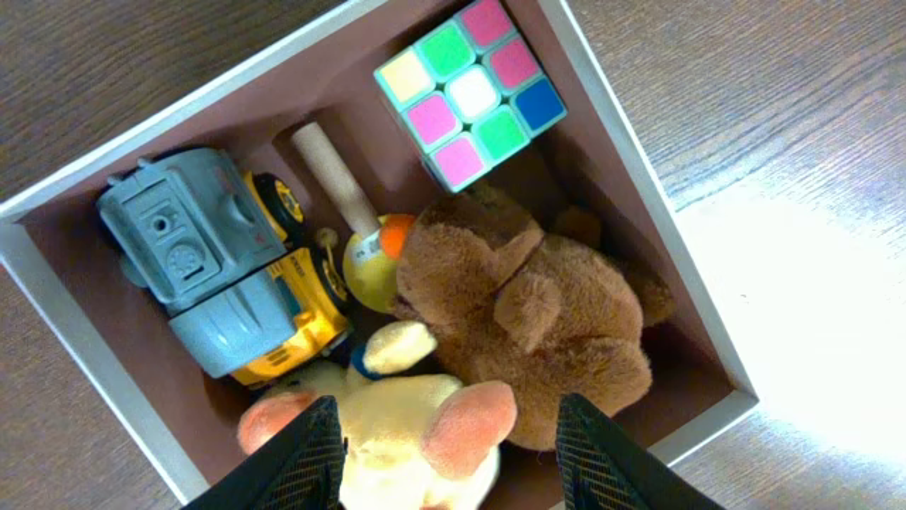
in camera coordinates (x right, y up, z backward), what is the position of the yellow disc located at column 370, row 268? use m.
[-0.041, -0.006, -0.222]
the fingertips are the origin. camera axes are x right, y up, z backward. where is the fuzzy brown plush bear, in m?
[0.027, 0.017, -0.070]
